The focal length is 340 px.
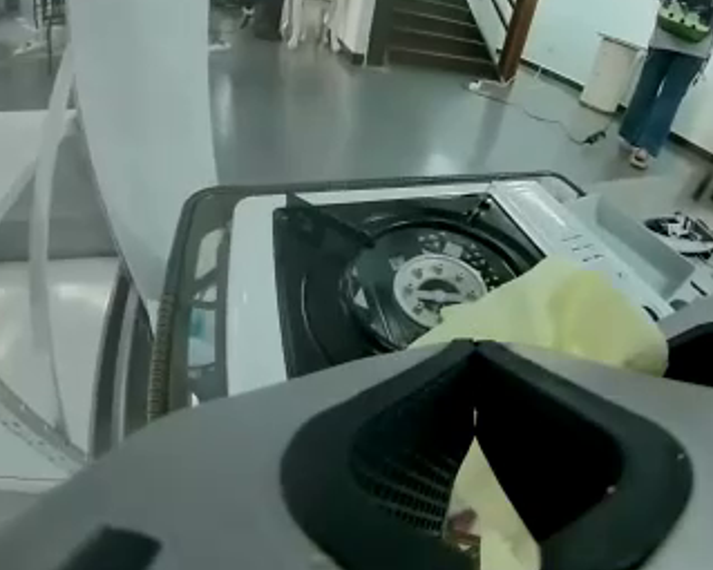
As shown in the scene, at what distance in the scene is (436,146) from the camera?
1.696 meters

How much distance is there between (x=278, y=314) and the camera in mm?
219

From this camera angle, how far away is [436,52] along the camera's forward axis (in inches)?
96.59

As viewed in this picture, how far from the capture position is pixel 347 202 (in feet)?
0.986

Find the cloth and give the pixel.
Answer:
[495, 497]

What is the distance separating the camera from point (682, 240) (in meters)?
1.357

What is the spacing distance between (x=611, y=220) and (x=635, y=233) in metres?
0.045

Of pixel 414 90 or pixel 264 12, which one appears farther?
pixel 264 12

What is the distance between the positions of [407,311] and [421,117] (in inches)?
78.22

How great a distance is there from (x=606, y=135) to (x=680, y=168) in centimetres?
73.2

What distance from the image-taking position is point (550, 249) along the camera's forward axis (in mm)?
267

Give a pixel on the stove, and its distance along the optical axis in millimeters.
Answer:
(390, 273), 246 millimeters

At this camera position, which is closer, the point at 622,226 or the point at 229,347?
the point at 229,347

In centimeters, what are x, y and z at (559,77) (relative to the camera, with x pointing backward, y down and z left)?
(-284.8, -232.7, -226.8)

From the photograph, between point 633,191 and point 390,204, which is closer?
point 390,204

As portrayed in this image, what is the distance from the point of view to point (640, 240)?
38.3cm

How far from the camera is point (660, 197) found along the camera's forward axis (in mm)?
1581

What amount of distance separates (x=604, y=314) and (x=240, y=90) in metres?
2.294

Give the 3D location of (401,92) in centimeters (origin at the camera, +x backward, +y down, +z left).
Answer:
(-209.7, -132.9, -25.6)
